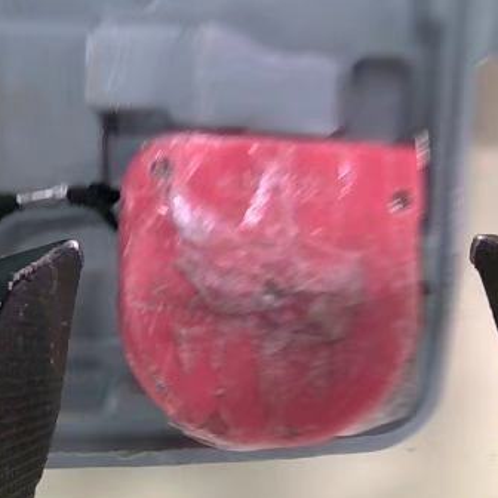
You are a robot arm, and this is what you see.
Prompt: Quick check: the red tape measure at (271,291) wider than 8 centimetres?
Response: no

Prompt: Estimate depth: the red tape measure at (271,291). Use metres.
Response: 0.109

